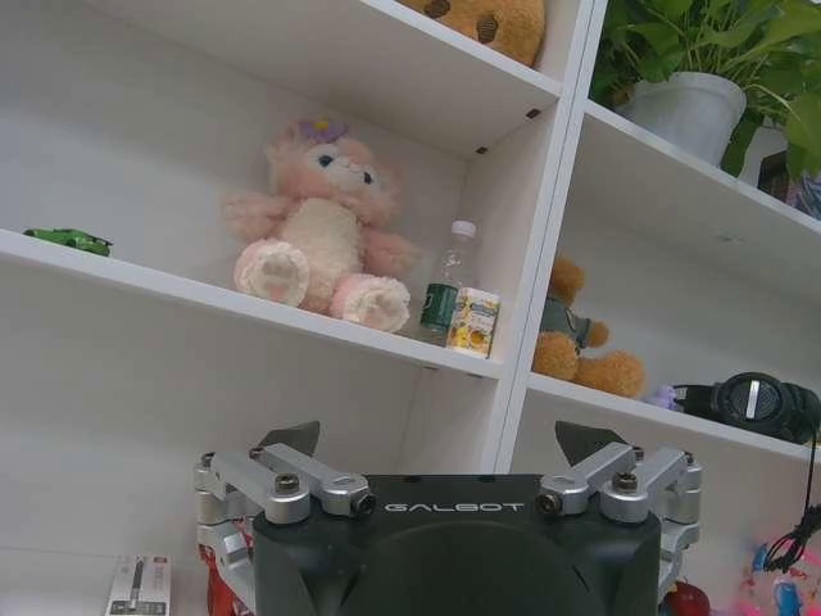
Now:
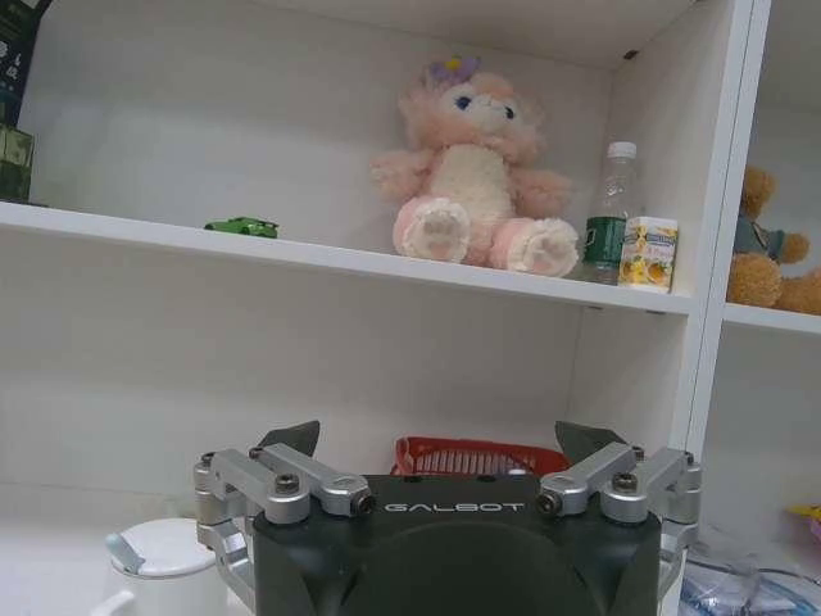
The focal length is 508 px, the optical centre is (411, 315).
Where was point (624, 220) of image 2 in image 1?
[456, 289]
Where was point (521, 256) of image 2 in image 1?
[356, 308]
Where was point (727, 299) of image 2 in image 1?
[533, 370]
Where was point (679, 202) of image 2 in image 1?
[502, 280]
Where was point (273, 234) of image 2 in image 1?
[105, 251]
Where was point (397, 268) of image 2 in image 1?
[228, 303]
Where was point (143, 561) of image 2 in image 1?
out of view
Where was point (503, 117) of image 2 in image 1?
[361, 180]
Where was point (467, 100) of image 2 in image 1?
[329, 159]
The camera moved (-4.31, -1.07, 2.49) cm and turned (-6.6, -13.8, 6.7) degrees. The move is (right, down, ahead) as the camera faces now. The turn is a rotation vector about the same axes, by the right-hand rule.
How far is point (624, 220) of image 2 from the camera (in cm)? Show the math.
In image 1: (456, 289)
Lens distortion: small
Without the rotation = (456, 289) rotated by (6.6, 13.8, -6.7) degrees = (579, 214)
Shift in x = 579 - 624 = -45 px
Pixels from centre = 579 - 411 = 168 px
Depth = (focal length * move right - pixels from centre * move ahead) / shift = (508 * (-4.31) - 168 * 2.49) / (-45) = (-2189.48 - 418.32) / (-45) = -2607.8 / (-45) = 58.0 cm
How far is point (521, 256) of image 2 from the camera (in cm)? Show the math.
In image 1: (356, 308)
Lens distortion: small
Without the rotation = (356, 308) rotated by (6.6, 13.8, -6.7) degrees = (475, 248)
Shift in x = 475 - 521 = -46 px
Pixels from centre = 475 - 411 = 64 px
Depth = (focal length * move right - pixels from centre * move ahead) / shift = (508 * (-4.31) - 64 * 2.49) / (-46) = (-2189.48 - 159.36) / (-46) = -2348.84 / (-46) = 51.1 cm
